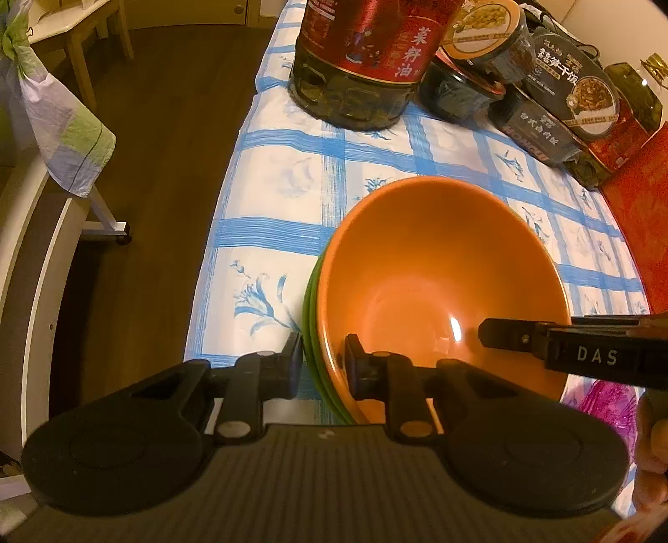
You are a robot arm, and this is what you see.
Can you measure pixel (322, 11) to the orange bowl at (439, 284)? roughly 27.4 cm
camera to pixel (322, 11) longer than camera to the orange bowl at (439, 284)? yes
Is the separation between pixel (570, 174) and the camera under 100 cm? yes
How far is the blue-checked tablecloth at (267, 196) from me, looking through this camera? roughly 27.2 cm
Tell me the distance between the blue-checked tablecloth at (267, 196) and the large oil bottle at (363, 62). roughly 16.4 cm
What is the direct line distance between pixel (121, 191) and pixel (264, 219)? roughly 76.5 cm
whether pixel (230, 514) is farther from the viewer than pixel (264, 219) no
